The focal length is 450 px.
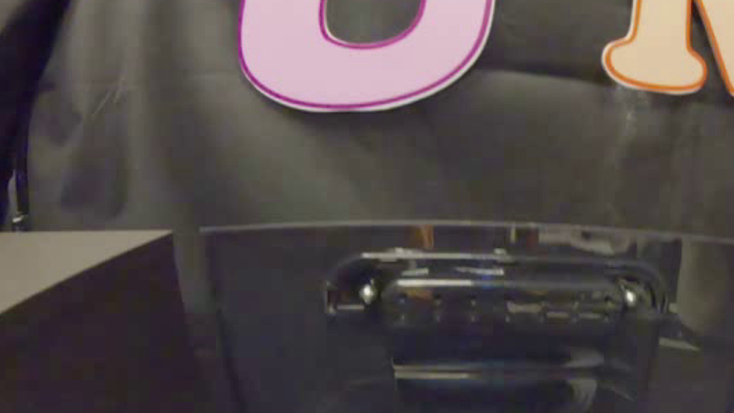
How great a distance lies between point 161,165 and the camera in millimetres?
506

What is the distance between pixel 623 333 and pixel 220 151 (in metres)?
0.436

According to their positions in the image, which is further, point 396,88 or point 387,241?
point 396,88

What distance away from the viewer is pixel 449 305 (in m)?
0.250

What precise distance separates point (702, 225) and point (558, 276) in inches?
10.81

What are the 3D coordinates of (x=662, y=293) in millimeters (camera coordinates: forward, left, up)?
(218, -169, -55)

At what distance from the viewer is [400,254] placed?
0.253m

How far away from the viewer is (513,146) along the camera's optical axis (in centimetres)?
41.1

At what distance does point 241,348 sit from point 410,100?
0.940 ft

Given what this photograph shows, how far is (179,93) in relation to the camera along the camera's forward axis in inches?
19.26

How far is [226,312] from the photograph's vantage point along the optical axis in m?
0.286

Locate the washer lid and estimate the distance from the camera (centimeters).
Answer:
(277, 341), 28.3 centimeters

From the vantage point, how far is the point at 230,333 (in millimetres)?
289

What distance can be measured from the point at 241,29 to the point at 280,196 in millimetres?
218

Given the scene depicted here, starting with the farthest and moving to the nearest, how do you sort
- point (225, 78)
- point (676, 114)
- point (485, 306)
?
point (225, 78) > point (676, 114) > point (485, 306)

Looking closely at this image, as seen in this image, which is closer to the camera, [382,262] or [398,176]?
[382,262]

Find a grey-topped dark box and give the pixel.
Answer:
(42, 369)

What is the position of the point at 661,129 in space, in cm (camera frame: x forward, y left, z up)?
(37.1, -27.6, 9.8)

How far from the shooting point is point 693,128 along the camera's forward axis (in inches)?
14.24
